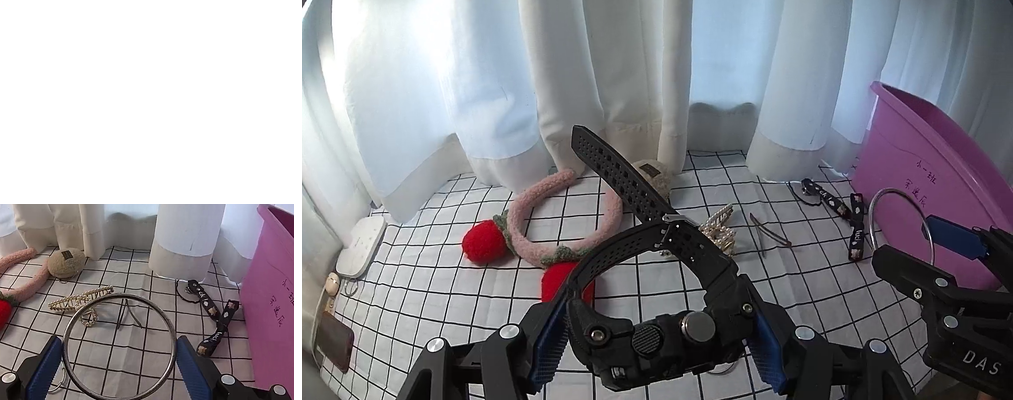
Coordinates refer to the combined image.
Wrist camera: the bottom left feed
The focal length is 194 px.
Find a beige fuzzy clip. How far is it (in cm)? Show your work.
Pixel: (67, 265)
Edge pixels: (64, 250), (70, 278)
Span in pixels = √((70 − 64)² + (278 − 250)²) = 29 px
Physical span ≈ 5.7 cm
Distance from the camera = focal length × physical span / span in pixels = 194 × 5.7 / 29 = 38.1 cm
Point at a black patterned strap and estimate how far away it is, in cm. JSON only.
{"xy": [218, 322], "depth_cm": 29.2}
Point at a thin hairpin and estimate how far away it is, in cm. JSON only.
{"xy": [134, 318], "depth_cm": 31.0}
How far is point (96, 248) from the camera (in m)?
0.394
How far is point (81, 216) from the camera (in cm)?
33.7
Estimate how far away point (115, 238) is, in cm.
43.4
